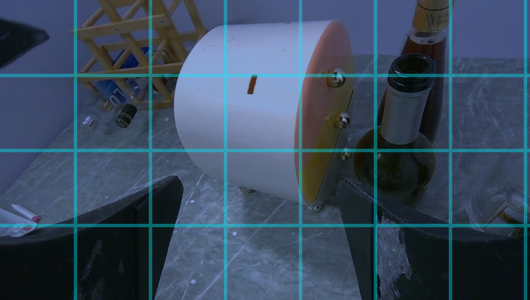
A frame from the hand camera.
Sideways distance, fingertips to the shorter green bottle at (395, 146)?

Right: 11.3 cm.

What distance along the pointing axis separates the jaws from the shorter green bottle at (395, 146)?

6.8 cm.

